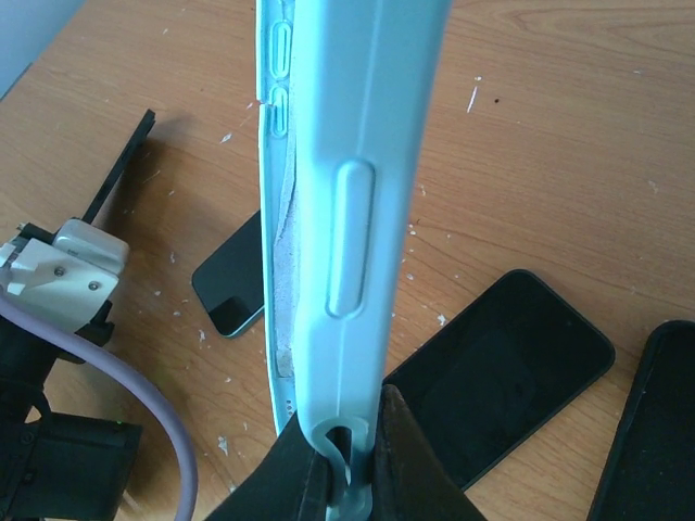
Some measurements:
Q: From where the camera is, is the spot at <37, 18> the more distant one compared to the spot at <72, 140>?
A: Yes.
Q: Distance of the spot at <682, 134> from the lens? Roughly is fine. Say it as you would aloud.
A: Twenty-five centimetres.
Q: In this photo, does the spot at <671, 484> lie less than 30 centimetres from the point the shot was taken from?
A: Yes.
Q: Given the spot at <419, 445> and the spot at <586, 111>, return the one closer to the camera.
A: The spot at <419, 445>.
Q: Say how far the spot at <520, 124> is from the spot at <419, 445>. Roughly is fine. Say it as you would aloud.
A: Twenty-eight centimetres.
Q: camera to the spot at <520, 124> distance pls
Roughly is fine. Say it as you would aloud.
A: Twenty-nine centimetres.
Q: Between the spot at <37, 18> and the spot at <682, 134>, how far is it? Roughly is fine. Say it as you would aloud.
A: Eighty-three centimetres.
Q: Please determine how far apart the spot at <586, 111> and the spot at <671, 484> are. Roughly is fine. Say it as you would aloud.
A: Twenty-two centimetres.
